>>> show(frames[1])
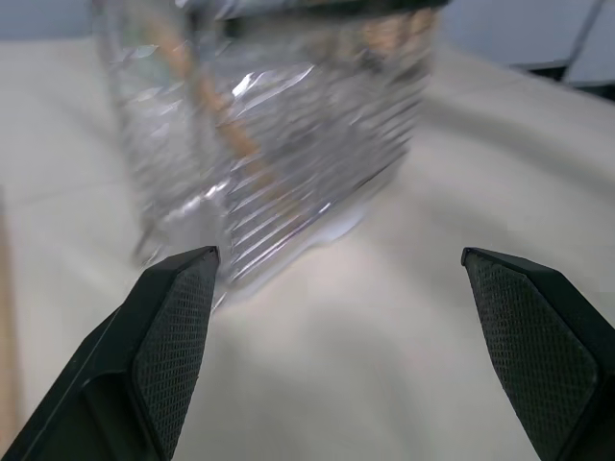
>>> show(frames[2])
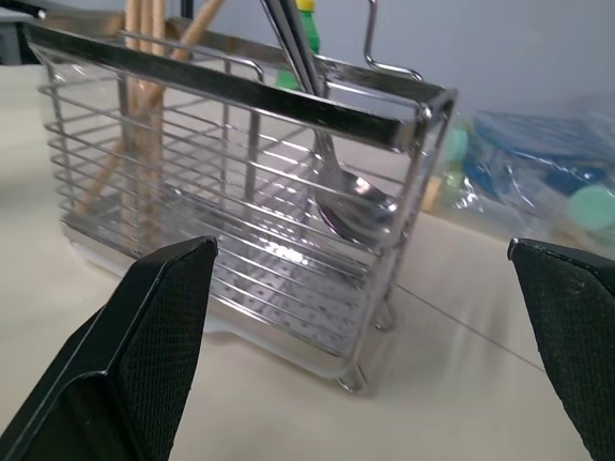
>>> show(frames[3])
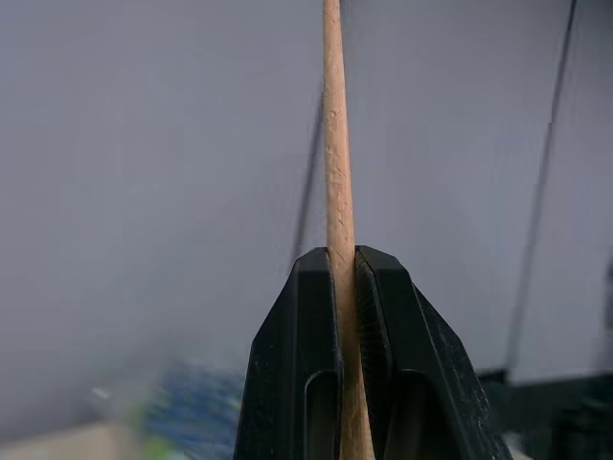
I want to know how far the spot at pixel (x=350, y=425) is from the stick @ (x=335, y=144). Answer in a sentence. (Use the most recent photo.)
As the crow flies, the spot at pixel (x=350, y=425) to the stick @ (x=335, y=144) is 2.7 in.
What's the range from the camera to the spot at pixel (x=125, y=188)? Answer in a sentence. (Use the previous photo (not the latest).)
The camera's distance to the spot at pixel (x=125, y=188) comes out to 9.2 in.
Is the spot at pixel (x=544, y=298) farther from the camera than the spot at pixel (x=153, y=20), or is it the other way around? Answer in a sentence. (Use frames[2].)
Given the spot at pixel (x=544, y=298) and the spot at pixel (x=153, y=20), the farther one from the lens is the spot at pixel (x=153, y=20).
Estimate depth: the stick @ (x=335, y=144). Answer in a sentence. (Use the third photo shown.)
The stick @ (x=335, y=144) has a depth from the camera of 4.0 in.
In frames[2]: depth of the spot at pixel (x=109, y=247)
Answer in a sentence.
In camera coordinates, the spot at pixel (x=109, y=247) has a depth of 10.0 in.
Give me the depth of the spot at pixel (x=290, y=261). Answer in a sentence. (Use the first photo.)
The z-distance from the camera to the spot at pixel (x=290, y=261) is 9.5 in.
